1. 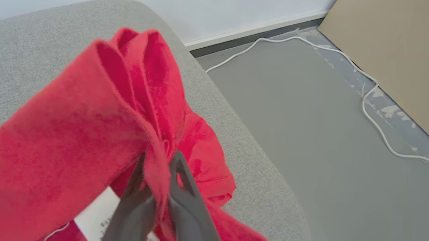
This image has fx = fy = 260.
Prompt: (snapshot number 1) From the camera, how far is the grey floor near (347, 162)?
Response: ~27.8 inches

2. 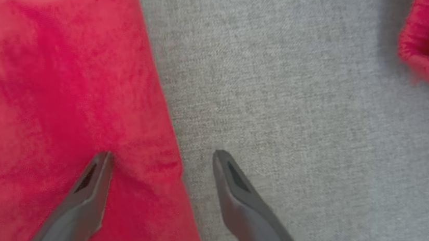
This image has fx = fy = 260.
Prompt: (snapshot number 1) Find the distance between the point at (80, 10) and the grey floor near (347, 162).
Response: ~27.2 inches

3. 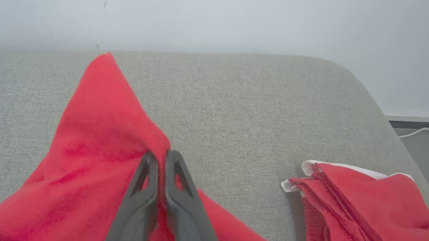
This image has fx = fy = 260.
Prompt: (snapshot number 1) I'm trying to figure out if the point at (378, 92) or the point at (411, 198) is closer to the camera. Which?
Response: the point at (411, 198)

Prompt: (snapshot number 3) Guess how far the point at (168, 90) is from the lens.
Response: ~12.7 inches

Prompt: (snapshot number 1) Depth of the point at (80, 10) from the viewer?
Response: ~14.6 inches

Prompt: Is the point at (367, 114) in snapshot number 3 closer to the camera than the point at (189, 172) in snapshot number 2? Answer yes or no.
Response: no

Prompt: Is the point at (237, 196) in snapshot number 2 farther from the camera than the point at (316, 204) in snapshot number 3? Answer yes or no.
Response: no

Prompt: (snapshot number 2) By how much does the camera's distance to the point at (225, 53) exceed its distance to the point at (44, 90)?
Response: ~0.9 inches

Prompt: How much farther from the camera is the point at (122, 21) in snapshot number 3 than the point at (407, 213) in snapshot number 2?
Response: 13.6 inches

